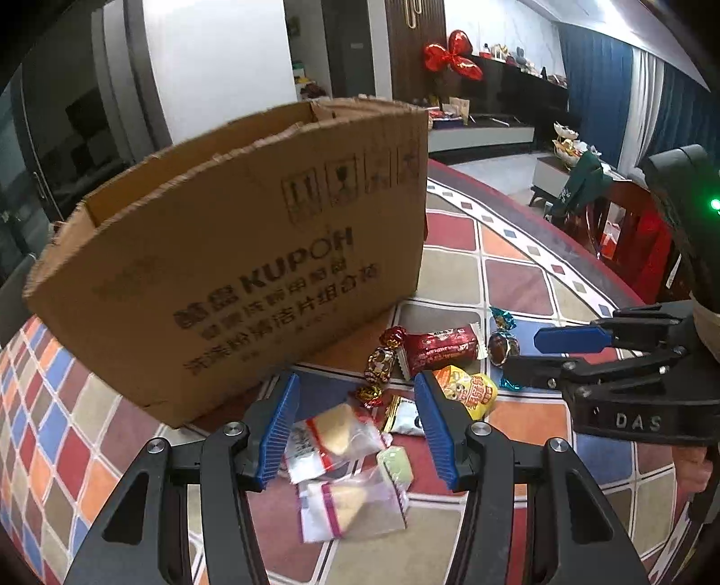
range to the spot at pixel 390,235:
6.5 inches
depth at the spot at pixel 335,446:
5.7 inches
distance between the spot at pixel 575,197 and the spot at pixel 335,446:
22.7 inches
distance to the spot at pixel 575,197 minus distance to the spot at pixel 294,470:
9.7 inches
